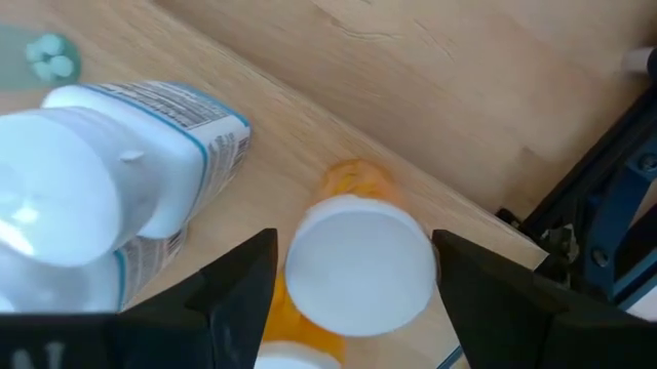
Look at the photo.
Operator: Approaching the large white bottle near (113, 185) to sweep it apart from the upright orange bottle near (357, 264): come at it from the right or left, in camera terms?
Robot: right
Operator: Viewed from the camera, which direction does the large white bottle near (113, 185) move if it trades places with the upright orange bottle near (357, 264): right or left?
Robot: right
